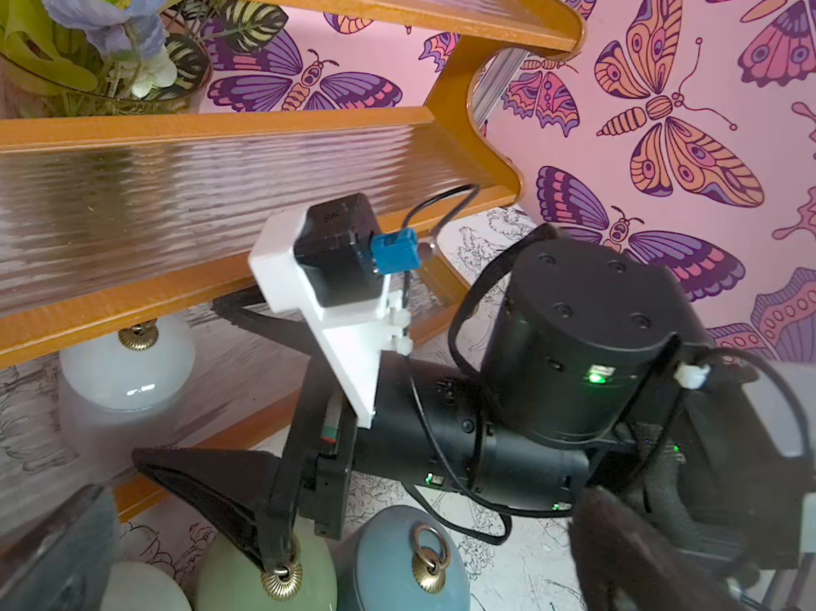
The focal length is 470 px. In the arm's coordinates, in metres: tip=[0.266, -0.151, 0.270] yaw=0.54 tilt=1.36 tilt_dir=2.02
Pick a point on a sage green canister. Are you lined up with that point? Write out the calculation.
Sage green canister: pixel (263, 605)
Spot straight below the gripper: below the picture
Gap right in the picture ~ 0.027 m
Gap up in the picture ~ 0.029 m
Picture right, in the arm's axes = (cos(yaw), sin(yaw)) = (cos(0.54), sin(0.54)) = (0.858, 0.514)
Picture up, in the arm's axes = (-sin(yaw), cos(yaw)) = (-0.514, 0.858)
Move = gap right * picture right + gap up * picture up = 0.027 * (0.858, 0.514) + 0.029 * (-0.514, 0.858) = (0.008, 0.039) m
New position = tip + move = (0.266, -0.151) + (0.008, 0.039) = (0.274, -0.112) m
Length of the move = sqrt(0.008**2 + 0.039**2) = 0.040 m
Lined up (within 0.02 m)? 0.040 >= 0.02, so no
